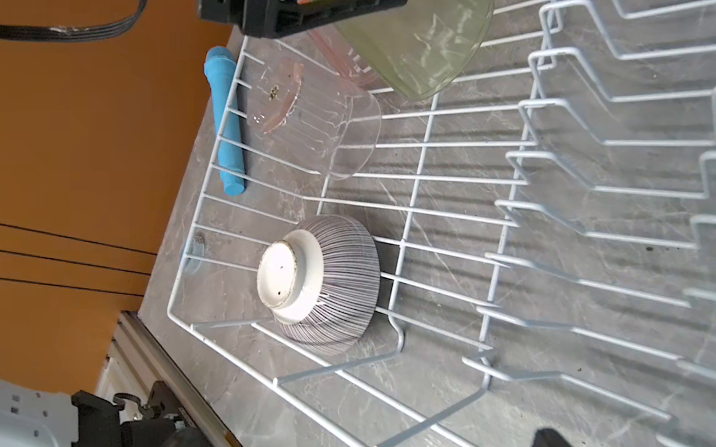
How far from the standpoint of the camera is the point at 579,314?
24.8cm

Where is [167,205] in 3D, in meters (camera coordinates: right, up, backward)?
(-0.329, 0.031, -0.729)

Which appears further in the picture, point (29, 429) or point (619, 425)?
point (29, 429)

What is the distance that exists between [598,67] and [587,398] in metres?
0.20

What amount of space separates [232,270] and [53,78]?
1.201 ft

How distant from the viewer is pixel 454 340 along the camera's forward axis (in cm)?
30.1

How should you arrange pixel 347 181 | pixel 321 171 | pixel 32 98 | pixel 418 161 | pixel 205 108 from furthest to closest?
pixel 205 108 → pixel 32 98 → pixel 321 171 → pixel 347 181 → pixel 418 161

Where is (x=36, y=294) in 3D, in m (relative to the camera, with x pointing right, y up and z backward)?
(-0.482, -0.099, -0.643)

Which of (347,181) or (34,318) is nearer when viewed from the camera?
(347,181)

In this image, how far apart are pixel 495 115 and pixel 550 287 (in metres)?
0.13

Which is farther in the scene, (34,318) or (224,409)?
(34,318)

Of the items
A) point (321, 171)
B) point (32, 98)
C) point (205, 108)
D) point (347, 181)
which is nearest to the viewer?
point (347, 181)

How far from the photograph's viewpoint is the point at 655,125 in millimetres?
241

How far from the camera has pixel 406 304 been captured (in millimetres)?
335

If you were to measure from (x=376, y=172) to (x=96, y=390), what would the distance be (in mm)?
652

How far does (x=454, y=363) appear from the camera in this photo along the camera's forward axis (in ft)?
0.97

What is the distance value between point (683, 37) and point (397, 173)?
218mm

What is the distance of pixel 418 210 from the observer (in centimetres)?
34.2

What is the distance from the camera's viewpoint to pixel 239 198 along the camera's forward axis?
1.830 ft

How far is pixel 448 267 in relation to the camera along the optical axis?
31.6 cm

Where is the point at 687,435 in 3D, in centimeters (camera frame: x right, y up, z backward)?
(16.5, -9.9, -20.3)

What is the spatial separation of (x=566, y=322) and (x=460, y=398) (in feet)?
0.29

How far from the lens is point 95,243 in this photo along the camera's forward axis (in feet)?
2.21
